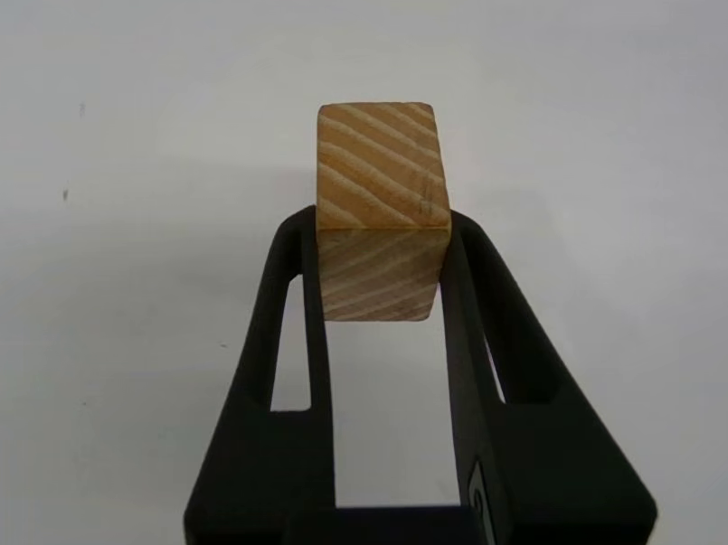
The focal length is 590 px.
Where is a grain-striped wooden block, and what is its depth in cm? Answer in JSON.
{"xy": [382, 192], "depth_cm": 11.9}
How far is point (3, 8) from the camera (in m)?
0.196
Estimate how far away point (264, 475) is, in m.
0.071
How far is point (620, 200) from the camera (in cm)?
20.8
